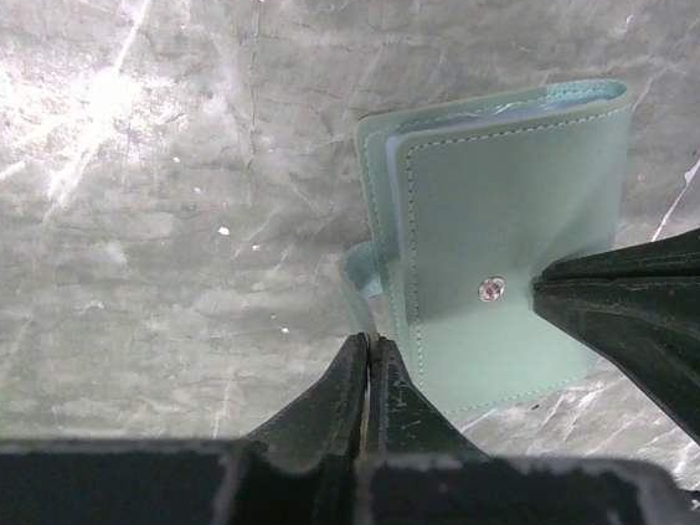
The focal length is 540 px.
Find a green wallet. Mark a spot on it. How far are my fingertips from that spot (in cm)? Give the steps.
Where the fingertips would meet: at (374, 348), depth ≈ 14.9 cm
Green wallet: at (495, 169), depth ≈ 13.7 cm
Forward = object depth − fingertip depth = 13.7 − 14.9 = -1.2 cm
Right of the fingertips ≈ 3.1 cm
Down from the fingertips ≈ -4.7 cm
Straight-line distance = √(forward² + right² + down²) = √((-1.2)² + 3.1² + (-4.7)²) = 5.8 cm
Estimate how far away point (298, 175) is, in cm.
16.3
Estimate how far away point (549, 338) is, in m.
0.18
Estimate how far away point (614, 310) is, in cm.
13.3
